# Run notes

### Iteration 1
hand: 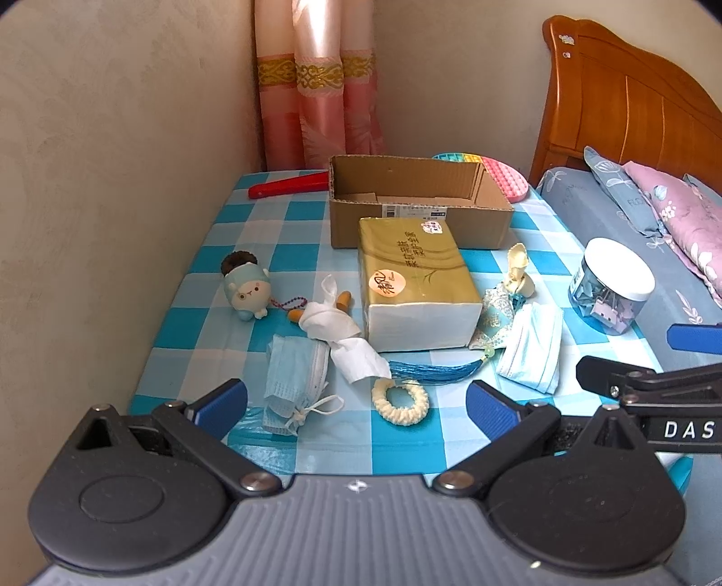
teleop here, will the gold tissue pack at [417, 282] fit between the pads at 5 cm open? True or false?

false


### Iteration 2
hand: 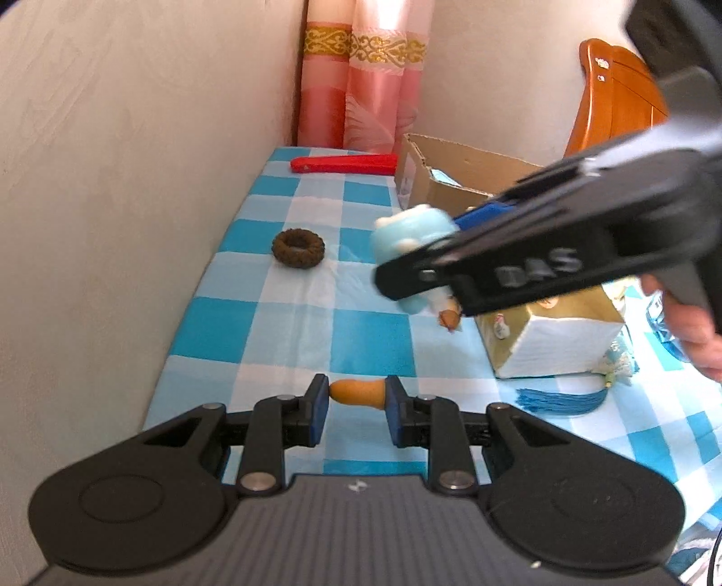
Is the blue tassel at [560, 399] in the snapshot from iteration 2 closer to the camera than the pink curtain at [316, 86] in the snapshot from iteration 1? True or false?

true

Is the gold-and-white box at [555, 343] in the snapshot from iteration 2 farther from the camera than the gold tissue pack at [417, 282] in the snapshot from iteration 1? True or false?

false

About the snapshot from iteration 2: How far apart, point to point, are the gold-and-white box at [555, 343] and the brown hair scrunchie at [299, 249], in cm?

approx. 21.7 cm

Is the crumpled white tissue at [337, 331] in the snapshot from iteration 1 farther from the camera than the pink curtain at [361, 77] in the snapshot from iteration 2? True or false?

false

